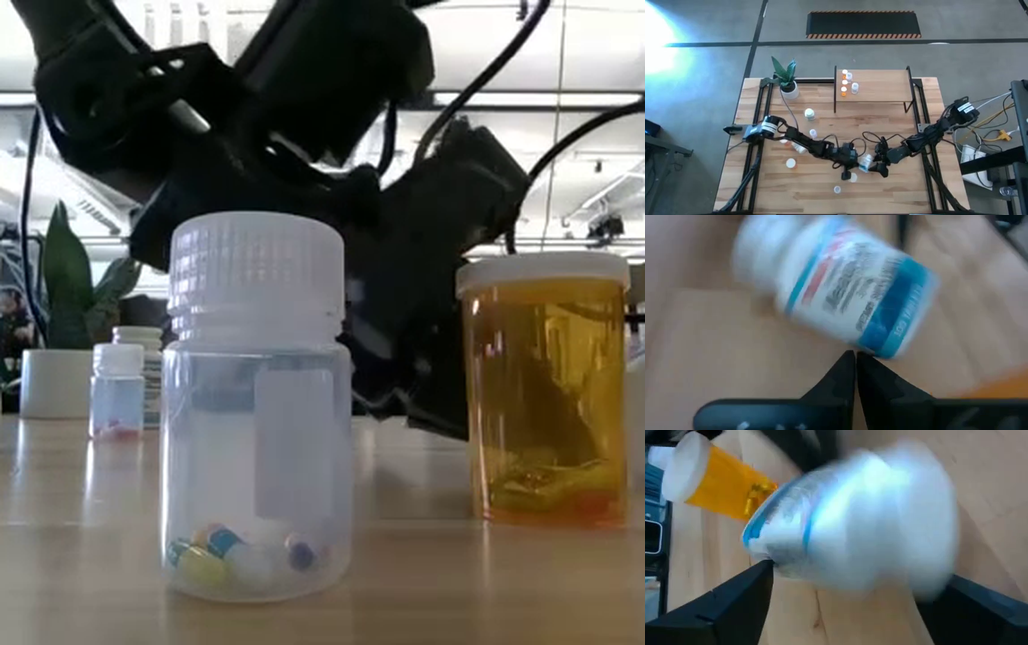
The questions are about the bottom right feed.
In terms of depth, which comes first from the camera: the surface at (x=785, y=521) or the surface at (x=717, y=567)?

The surface at (x=785, y=521).

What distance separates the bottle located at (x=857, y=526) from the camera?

About 7.5 cm.

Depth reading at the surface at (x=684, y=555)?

About 25.3 cm.

